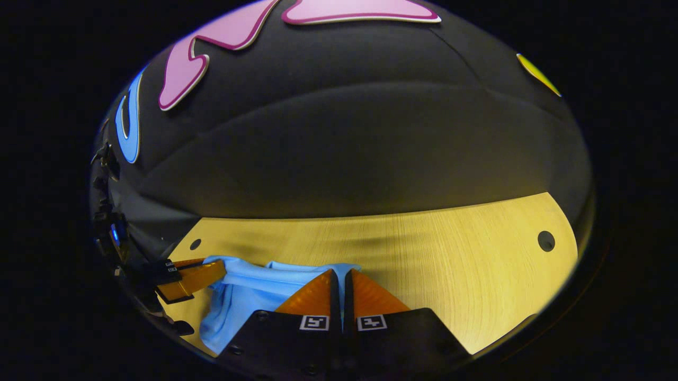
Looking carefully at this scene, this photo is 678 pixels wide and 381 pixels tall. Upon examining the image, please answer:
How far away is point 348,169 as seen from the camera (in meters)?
0.20

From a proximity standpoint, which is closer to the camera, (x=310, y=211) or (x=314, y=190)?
(x=314, y=190)

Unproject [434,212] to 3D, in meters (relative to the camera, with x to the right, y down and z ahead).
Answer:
(0.161, 0.035, 0.256)

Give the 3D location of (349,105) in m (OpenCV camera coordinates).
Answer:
(0.009, -0.094, 0.137)

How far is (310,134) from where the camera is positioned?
0.17 metres

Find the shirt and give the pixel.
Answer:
[243, 299]

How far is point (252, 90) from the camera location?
0.12m

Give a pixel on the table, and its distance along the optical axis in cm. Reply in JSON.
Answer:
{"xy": [450, 264], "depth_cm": 17.3}

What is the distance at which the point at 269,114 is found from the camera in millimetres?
146

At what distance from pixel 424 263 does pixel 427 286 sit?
0.04 meters

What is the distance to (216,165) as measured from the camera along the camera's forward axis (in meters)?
0.21

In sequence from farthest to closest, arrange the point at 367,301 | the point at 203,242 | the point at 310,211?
the point at 203,242
the point at 310,211
the point at 367,301

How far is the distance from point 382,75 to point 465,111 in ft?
0.31

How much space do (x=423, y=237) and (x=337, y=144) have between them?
19.2 centimetres

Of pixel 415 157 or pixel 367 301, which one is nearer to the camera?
pixel 367 301

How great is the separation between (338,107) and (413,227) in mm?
220

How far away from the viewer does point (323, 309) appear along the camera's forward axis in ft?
0.25

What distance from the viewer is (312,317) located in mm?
63

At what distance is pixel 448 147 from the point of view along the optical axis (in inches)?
6.24
